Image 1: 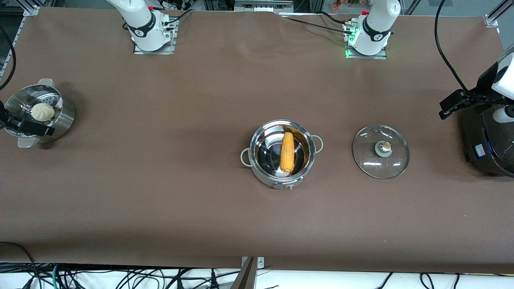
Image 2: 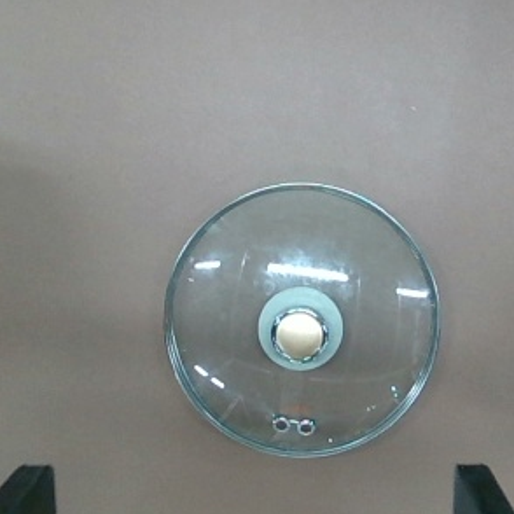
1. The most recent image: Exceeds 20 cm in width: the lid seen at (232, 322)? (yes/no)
yes
